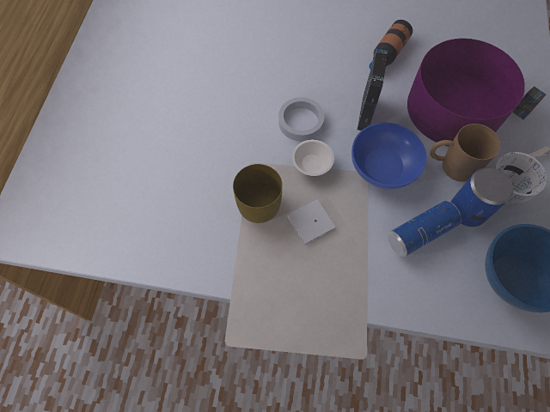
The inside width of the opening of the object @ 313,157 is 7.5 cm.
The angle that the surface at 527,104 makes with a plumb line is 0°.
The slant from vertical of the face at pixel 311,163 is 90°.
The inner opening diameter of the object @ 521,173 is 8.5 cm.
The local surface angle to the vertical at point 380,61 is 89°.
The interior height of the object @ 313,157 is 2.3 cm.
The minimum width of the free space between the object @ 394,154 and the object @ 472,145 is 1.0 cm.
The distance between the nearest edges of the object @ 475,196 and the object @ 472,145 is 2.1 cm.
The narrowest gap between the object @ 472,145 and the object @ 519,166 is 1.0 cm.
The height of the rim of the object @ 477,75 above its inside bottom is 9.6 cm.
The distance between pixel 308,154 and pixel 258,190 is 13.1 cm.
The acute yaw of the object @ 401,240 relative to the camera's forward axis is 60°.
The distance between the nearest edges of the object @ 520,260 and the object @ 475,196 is 3.6 cm.
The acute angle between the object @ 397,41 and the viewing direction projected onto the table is 32°.
